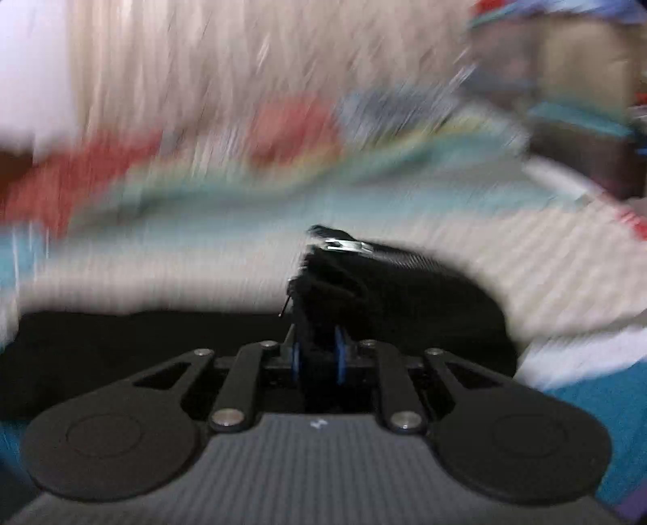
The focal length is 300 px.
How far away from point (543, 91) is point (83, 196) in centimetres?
154.6

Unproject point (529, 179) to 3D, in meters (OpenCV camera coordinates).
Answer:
(0.466, -0.183, 0.531)

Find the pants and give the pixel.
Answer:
(404, 299)

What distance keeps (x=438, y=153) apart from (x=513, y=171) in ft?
0.645

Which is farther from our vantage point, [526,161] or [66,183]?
[66,183]

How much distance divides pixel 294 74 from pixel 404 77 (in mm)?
508

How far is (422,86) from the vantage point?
1.178m

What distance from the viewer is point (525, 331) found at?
228 millimetres

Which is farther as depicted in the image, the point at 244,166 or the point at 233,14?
the point at 233,14

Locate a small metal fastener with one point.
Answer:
(344,244)

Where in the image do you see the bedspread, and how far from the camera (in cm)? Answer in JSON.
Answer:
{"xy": [566, 259], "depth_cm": 29.3}

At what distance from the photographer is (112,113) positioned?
1186 millimetres

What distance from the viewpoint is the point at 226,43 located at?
106.4cm

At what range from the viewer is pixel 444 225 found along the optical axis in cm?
44.6

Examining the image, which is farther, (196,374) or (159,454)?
(196,374)

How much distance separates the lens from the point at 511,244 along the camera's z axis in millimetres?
351

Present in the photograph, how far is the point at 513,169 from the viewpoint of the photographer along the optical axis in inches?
23.11

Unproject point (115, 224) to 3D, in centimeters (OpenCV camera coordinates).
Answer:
(-64.7, -12.2, 80.3)

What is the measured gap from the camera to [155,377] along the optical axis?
7.1 cm

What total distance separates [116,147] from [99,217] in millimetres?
499
